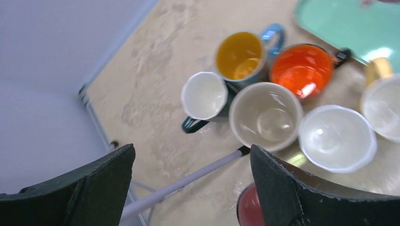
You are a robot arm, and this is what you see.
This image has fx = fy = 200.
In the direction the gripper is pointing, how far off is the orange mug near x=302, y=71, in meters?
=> The orange mug near x=302, y=71 is 0.215m ahead.
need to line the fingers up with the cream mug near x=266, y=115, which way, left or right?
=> Right!
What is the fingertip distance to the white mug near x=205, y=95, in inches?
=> Estimated at 8.4in.
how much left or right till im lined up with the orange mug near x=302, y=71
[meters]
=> 0.184m right or so.
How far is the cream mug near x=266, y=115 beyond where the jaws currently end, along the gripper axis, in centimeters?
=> It's 12.5cm.
